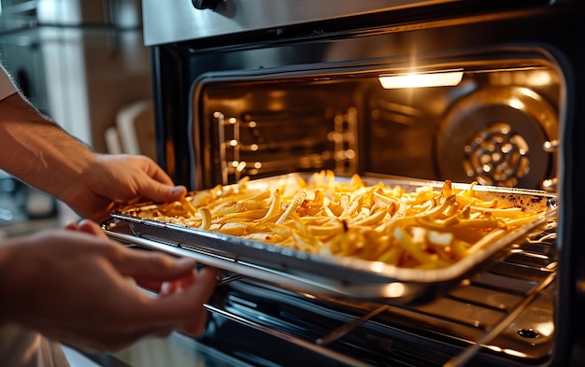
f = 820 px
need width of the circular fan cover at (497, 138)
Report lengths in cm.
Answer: Something like 19.0 cm.
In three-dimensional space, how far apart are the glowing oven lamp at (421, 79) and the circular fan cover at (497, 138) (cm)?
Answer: Somewhere around 32.2 cm.
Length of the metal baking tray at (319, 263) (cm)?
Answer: About 44.5 cm.
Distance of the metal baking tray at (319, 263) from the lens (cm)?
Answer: I'd estimate 79.3 cm.
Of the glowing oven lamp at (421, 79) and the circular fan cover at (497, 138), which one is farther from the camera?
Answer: It's the circular fan cover.
